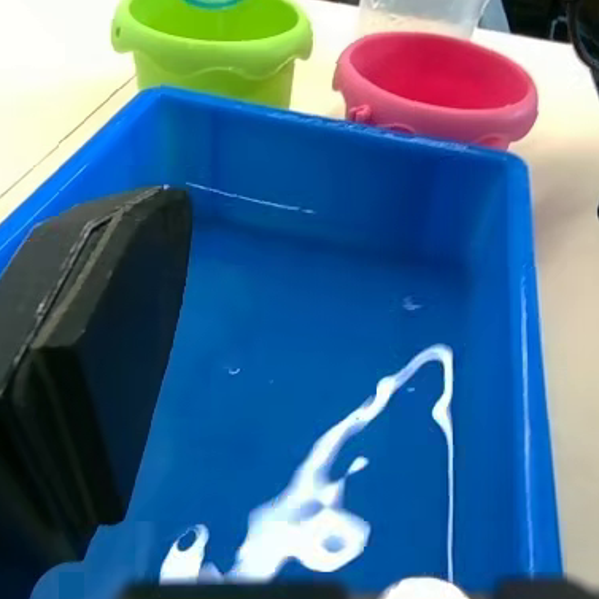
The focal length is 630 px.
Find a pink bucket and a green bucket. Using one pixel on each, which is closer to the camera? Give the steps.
Pink bucket: at (421, 83), depth ≈ 39.6 cm
Green bucket: at (234, 51), depth ≈ 33.1 cm
Comparison: 33.1 < 39.6
Closer: green bucket
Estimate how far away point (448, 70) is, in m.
0.390
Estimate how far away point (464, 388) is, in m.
0.259
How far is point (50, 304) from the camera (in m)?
0.061
